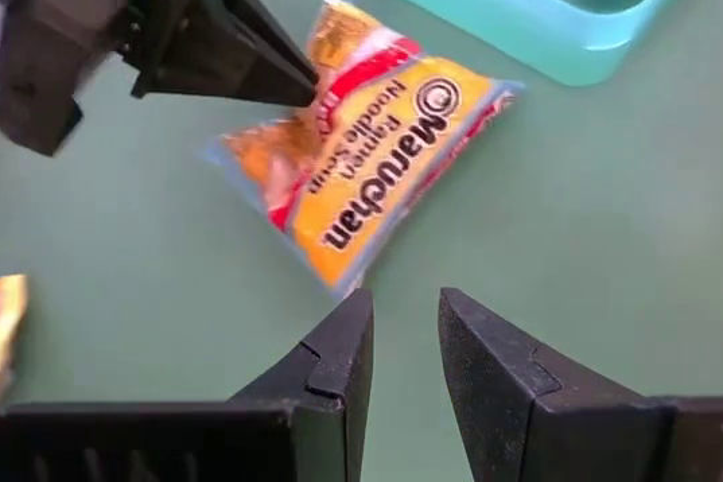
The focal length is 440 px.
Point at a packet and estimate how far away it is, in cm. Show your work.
Position in the image: (331, 167)
Edge pixels: (273, 223), (421, 48)
Size in the image = √((421 - 273)² + (223 - 48)²) = 229 px
Actual size ≈ 11.3 cm
Distance from the camera = focal length · actual size / size in the image = 440 · 11.3 / 229 = 21.7 cm
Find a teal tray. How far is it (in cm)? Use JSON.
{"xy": [571, 35], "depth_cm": 18.8}
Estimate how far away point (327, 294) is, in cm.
24.9
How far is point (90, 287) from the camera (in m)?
0.303
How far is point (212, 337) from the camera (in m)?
0.267
